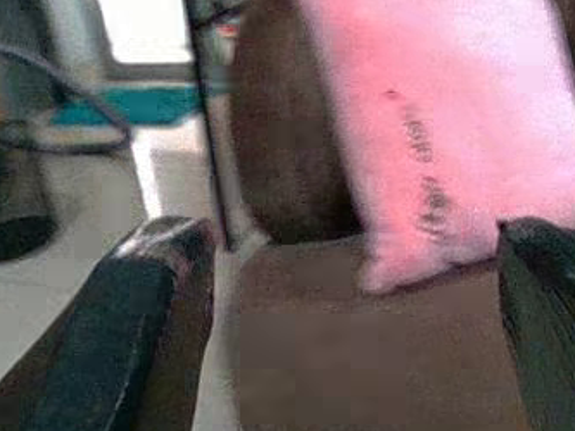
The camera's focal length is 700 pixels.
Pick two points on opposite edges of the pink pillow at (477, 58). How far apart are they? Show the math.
Actual size ≈ 22.2 cm
Edges: (334, 94), (562, 37)
Apparent size = √((562 - 334)² + (94 - 37)²) = 235 px
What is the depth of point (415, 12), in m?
0.62
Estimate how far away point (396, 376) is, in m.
0.52
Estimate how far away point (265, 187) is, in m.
0.72
